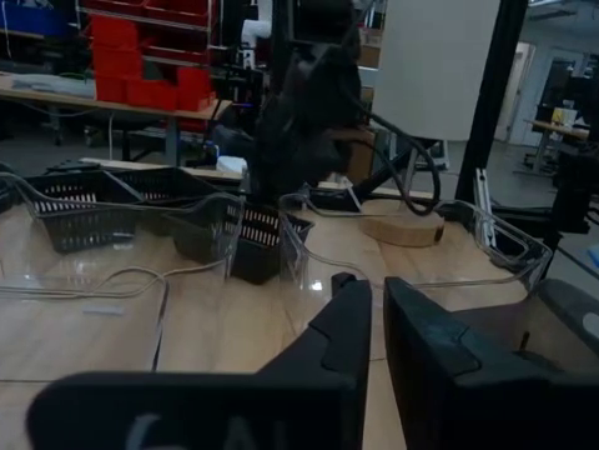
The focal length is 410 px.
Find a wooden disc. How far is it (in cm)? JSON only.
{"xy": [399, 229], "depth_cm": 63.8}
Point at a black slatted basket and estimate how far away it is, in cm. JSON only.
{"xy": [84, 225], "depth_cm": 52.3}
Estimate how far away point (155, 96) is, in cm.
211.4
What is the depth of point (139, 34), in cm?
207.7
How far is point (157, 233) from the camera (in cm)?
54.8
